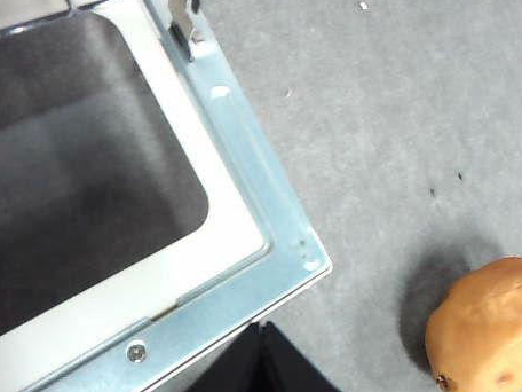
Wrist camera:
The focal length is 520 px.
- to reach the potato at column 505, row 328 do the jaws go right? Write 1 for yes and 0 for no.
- 1
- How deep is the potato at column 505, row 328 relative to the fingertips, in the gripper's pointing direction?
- 0.115 metres.
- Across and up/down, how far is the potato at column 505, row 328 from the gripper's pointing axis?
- Right by 0.117 metres, down by 0.059 metres.
